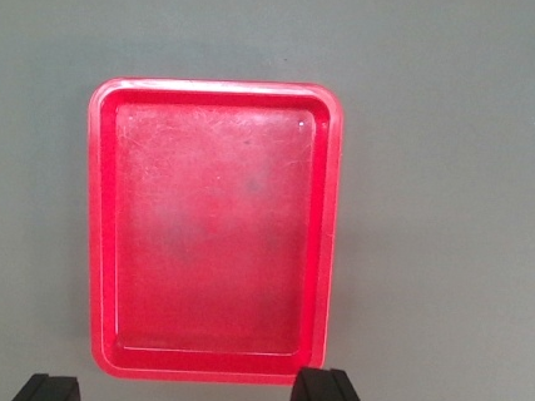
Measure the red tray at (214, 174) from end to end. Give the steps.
True size ≈ 33.0 cm
Endpoints: (207, 380), (216, 82)
Size in the image = sqrt((216 - 207)^2 + (380 - 82)^2) = 298 px
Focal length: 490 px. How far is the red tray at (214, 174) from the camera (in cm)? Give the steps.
Depth = focal length * true size / size in the image = 490 * 33.0 / 298 = 54.3 cm
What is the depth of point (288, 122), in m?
0.53
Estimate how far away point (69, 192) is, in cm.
54.8
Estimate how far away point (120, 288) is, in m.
0.56
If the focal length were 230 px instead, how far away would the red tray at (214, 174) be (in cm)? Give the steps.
Depth = focal length * true size / size in the image = 230 * 33.0 / 298 = 25.5 cm
